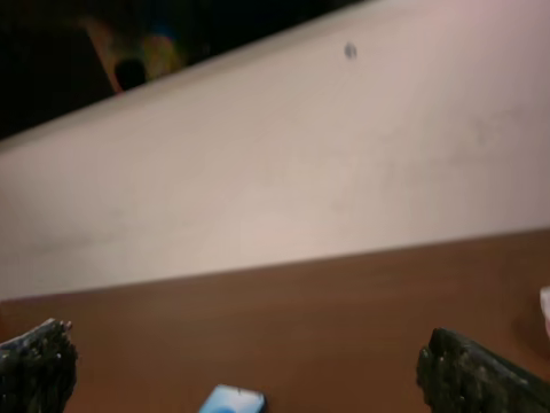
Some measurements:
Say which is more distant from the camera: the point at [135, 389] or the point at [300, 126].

Farther: the point at [300, 126]

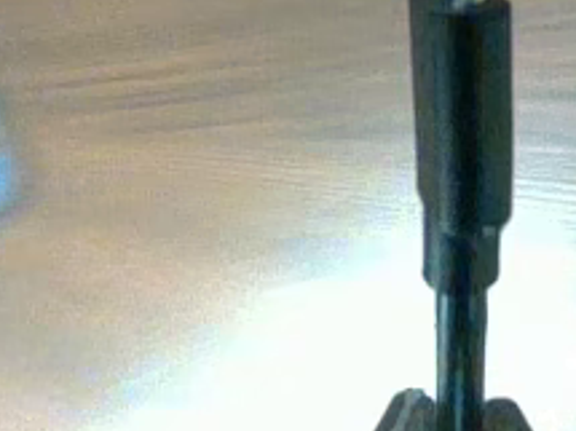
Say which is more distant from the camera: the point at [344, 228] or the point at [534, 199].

Farther: the point at [344, 228]

